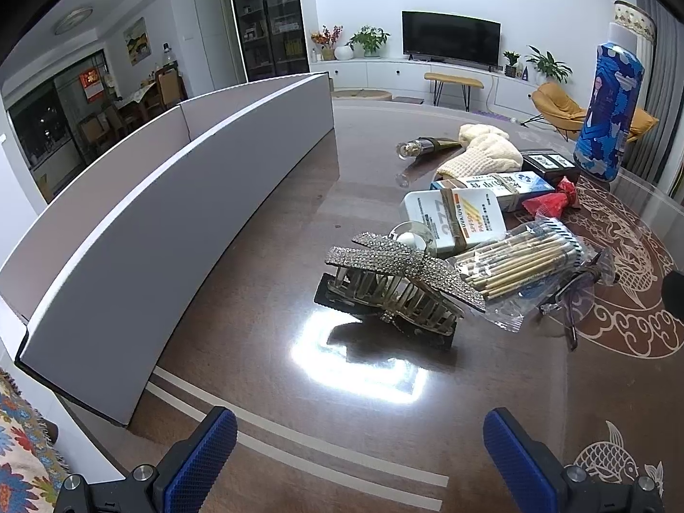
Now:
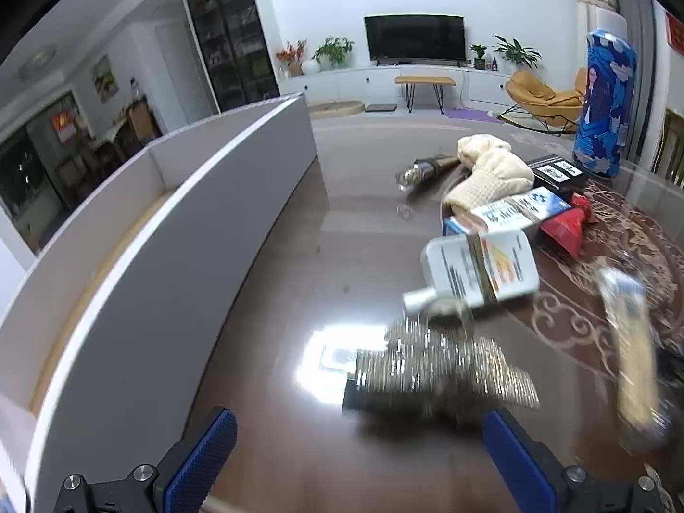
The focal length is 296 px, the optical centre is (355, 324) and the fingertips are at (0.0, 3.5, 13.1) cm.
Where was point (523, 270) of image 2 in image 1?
[491, 222]
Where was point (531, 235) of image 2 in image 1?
[510, 205]
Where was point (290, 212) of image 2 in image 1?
[302, 168]
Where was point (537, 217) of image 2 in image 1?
[518, 191]
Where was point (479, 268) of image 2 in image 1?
[451, 217]
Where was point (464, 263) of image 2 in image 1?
[438, 212]
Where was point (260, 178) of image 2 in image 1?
[278, 135]
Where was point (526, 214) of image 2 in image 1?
[508, 187]
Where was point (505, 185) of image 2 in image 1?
[493, 163]
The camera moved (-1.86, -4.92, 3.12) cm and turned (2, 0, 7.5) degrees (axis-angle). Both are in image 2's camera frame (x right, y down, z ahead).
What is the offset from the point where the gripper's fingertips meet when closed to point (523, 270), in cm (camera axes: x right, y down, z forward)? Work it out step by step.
Same point in image 1: (491, 222)
Lens distortion: too large to triangulate
Estimated depth ≈ 18.8 cm
Right of the camera ≈ 12.2 cm
Down from the camera ≈ -3.9 cm
Offset = (right, down, depth) − fingertips = (12.2, -3.9, 18.8) − (0.0, 3.5, 13.1) = (12.2, -7.4, 5.7) cm
If I closed now, would that point be between the fingertips? no
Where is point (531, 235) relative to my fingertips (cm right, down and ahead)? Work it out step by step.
Same point in image 1: (510, 205)
Lens distortion: too large to triangulate
Estimated depth ≈ 22.0 cm
Right of the camera ≈ 15.6 cm
Down from the camera ≈ -7.9 cm
Offset = (right, down, depth) − fingertips = (15.6, -7.9, 22.0) − (0.0, 3.5, 13.1) = (15.6, -11.4, 8.9) cm
If I closed now, would that point be between the fingertips? no
